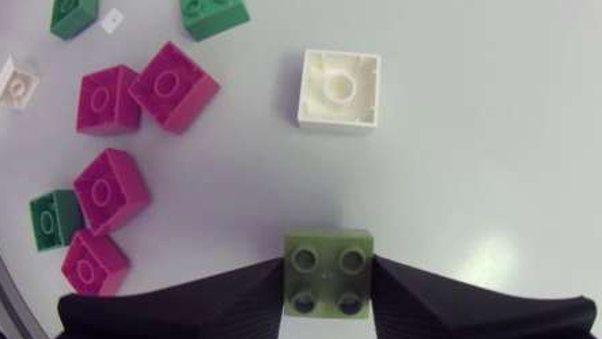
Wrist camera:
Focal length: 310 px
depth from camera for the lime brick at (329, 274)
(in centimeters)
9.9 cm from the camera.
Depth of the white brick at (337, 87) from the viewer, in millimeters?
It's about 124 mm away.
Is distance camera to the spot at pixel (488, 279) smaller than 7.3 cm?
nope
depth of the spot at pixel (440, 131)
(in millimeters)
I'd estimate 138 mm.
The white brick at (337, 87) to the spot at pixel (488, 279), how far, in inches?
~4.8 in
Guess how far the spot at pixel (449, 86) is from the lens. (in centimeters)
Its depth is about 13.9 cm.
